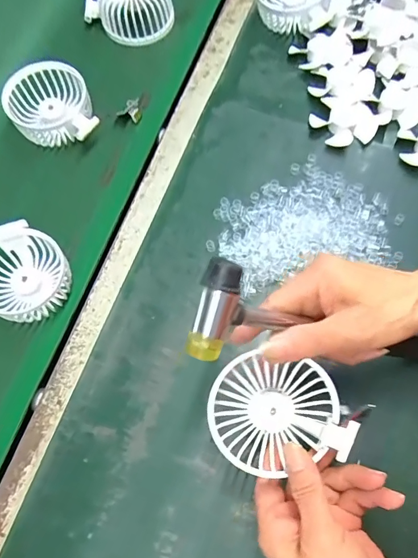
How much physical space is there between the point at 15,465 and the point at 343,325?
30.7 centimetres

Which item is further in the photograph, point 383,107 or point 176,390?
point 383,107

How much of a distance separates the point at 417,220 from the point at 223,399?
11.74 inches

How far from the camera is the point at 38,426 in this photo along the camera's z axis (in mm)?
356

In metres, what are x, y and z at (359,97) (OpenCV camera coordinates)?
(0.170, -0.182, 0.502)

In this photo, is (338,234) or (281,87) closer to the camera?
(338,234)

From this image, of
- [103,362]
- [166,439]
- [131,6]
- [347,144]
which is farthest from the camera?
[131,6]

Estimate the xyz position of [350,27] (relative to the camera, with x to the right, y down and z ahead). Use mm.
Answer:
(169, -268, 552)

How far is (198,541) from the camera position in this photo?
286 mm

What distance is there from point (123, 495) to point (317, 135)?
0.418m

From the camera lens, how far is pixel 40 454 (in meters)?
0.342

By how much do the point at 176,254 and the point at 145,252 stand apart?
30mm

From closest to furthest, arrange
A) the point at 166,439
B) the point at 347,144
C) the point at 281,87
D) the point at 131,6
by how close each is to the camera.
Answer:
the point at 166,439, the point at 347,144, the point at 281,87, the point at 131,6

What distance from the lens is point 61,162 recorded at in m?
0.535

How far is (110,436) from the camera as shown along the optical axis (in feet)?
1.119

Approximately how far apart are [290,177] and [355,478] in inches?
12.66

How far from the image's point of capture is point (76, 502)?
314 millimetres

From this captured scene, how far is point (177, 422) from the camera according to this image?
33.8 cm

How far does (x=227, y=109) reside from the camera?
51.5cm

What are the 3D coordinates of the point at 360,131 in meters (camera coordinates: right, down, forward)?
(0.168, -0.144, 0.482)

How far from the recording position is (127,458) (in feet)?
1.081

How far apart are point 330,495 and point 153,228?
31.3 cm

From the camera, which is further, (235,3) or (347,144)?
(235,3)
